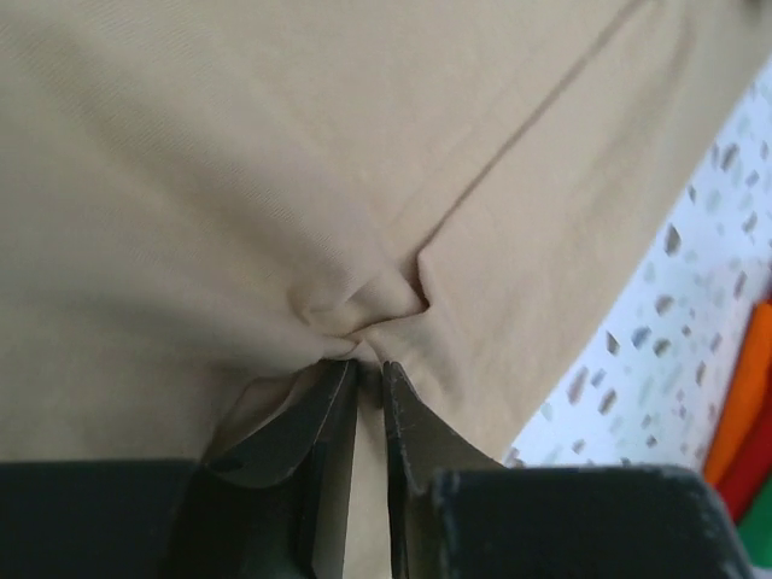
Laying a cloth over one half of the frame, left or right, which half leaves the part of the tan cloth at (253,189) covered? left
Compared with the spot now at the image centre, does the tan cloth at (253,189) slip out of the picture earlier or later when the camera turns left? later
